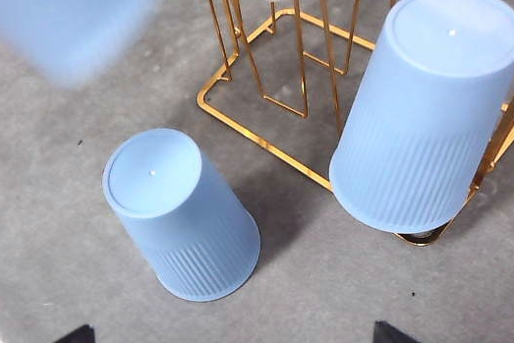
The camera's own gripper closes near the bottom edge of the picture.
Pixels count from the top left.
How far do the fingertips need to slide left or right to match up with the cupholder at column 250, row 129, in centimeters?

From here, 1.3 centimeters right.

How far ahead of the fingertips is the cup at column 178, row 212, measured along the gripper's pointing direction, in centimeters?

The cup at column 178, row 212 is 11.1 centimeters ahead.

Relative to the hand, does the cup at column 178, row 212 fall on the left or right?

Easy: left.

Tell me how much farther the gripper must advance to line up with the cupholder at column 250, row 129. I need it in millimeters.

Approximately 266 millimeters.

